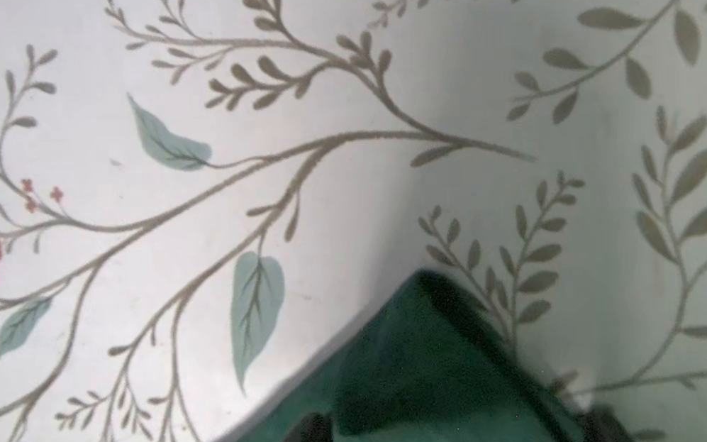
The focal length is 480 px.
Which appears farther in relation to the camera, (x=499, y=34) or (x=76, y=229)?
(x=76, y=229)

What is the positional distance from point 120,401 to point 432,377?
9.0 centimetres

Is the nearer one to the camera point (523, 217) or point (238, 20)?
point (523, 217)

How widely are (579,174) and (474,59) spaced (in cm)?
3.0

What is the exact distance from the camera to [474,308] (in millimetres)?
101

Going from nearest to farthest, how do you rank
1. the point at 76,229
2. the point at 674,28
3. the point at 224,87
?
the point at 674,28
the point at 224,87
the point at 76,229

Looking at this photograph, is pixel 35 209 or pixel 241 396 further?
pixel 35 209

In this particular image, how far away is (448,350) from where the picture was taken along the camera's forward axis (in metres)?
0.103

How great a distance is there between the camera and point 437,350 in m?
0.104

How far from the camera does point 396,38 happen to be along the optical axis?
100 mm

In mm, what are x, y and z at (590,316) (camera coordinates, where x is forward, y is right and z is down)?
(90, 47, 18)

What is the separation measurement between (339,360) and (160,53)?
83 mm

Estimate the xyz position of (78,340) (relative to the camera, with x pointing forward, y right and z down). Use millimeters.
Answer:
(154, -72, 29)

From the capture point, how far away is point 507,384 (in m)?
0.099

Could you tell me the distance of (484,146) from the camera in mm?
95

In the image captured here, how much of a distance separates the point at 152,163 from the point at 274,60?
0.139 feet

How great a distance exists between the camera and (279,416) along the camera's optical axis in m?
0.127

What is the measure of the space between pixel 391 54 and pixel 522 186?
0.038 metres

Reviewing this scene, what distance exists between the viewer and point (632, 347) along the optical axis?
0.285 feet

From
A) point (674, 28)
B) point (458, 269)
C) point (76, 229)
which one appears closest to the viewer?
point (674, 28)

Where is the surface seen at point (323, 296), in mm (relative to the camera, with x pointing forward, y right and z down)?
(117, -6, 16)

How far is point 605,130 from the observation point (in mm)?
83

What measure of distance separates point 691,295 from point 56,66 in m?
0.162
